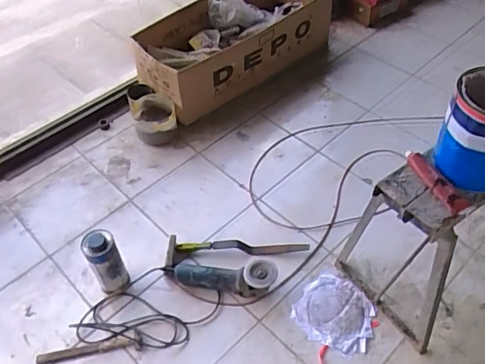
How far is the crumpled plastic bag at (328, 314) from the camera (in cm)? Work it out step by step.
Edges: (294, 302), (372, 338)
Actual size ~ 23.2 cm
Size in the image = sqrt((372 - 294)**2 + (338 - 302)**2) = 86 px
Focal length ~ 490 px
Distance = focal length * actual size / size in the image = 490 * 23.2 / 86 = 132.2 cm
